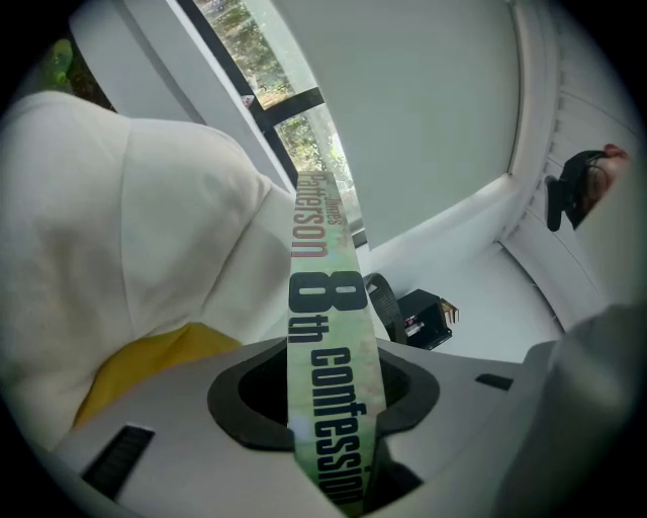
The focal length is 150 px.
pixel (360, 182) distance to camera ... 65.2 centimetres.
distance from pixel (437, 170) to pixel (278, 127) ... 89.3 centimetres.
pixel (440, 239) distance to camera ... 93.7 centimetres.
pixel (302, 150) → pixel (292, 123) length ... 13.9 centimetres.
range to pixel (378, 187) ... 69.5 centimetres.
